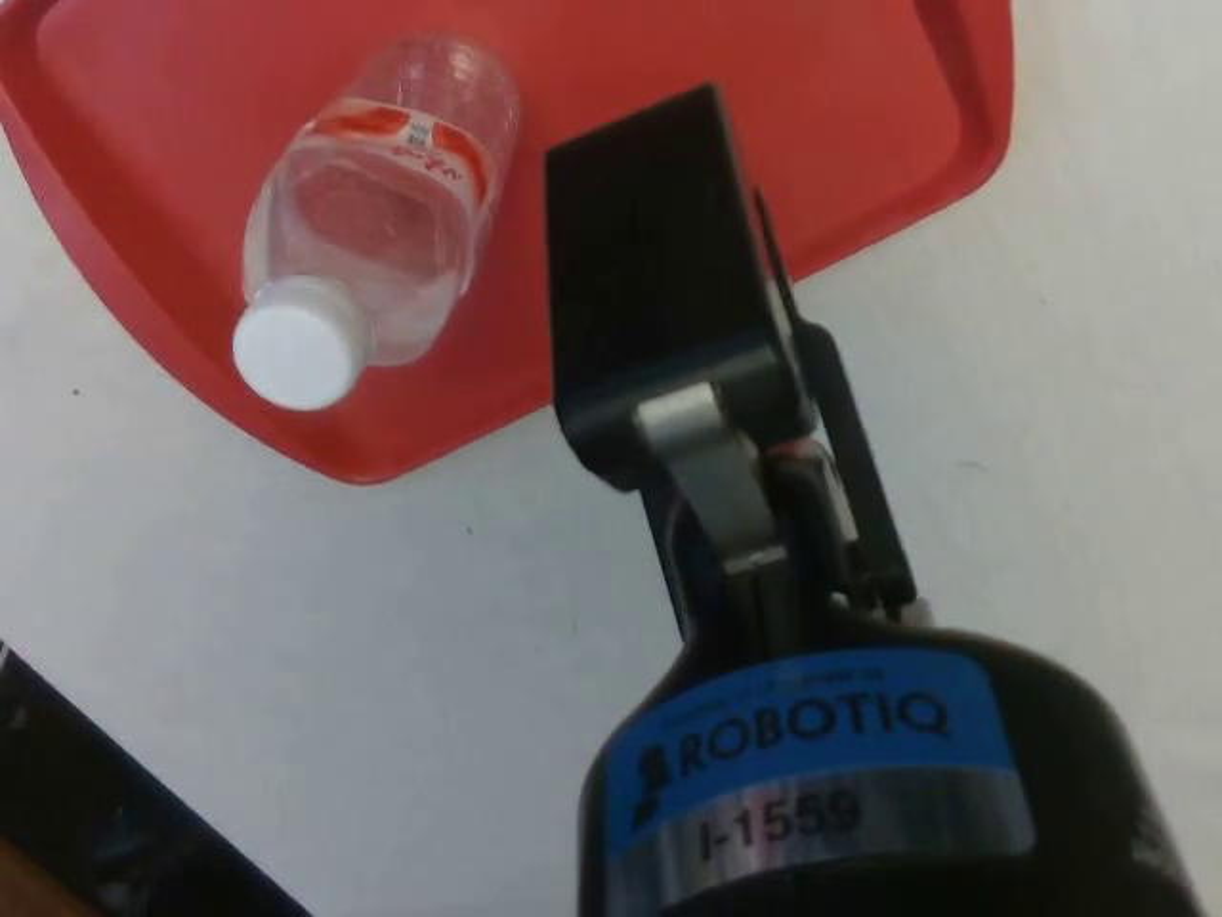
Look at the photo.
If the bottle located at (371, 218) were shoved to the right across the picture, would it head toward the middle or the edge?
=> the middle
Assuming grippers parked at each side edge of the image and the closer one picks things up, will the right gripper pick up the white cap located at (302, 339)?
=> no
